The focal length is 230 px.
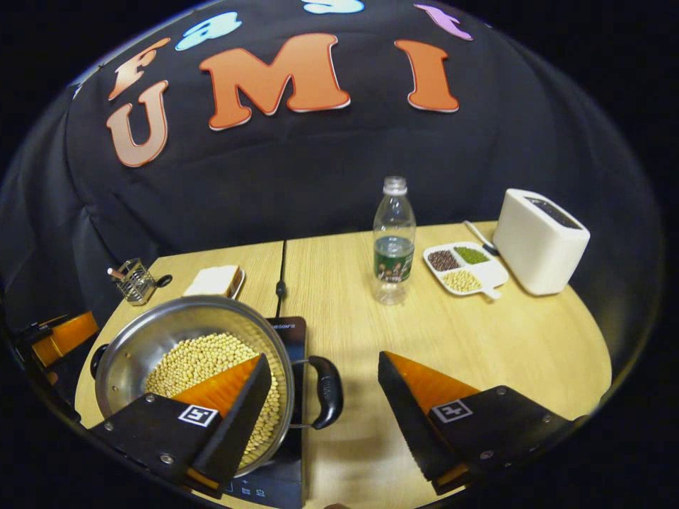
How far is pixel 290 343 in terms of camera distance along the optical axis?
25.7cm

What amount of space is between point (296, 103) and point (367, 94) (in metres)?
0.18

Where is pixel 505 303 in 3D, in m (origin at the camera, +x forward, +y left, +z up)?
(0.332, -0.313, -0.100)

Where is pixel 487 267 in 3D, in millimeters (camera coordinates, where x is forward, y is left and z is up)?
(405, -314, -29)

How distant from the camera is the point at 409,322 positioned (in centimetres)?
33.7

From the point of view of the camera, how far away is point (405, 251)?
310 millimetres

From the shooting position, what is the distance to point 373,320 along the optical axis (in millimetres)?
349

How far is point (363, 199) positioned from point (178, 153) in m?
0.54

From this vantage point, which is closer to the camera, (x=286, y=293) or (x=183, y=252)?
(x=286, y=293)

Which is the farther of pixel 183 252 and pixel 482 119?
pixel 183 252

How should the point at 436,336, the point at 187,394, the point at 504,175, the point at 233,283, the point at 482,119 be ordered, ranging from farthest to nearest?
the point at 504,175
the point at 482,119
the point at 233,283
the point at 436,336
the point at 187,394

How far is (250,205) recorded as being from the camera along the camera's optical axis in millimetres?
580

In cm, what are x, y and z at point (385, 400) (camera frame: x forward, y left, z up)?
(22.3, -6.2, -20.3)

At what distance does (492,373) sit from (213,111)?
811mm

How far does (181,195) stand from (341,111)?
509mm

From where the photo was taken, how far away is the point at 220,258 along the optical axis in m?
0.55

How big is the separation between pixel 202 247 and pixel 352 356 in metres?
0.61

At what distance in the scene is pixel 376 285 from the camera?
0.37 m

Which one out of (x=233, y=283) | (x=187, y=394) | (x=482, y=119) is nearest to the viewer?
(x=187, y=394)

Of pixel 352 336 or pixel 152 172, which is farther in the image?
pixel 152 172

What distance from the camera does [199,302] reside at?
0.24 metres

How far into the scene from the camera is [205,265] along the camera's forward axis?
0.52 metres

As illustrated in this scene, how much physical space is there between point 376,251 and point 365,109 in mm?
434
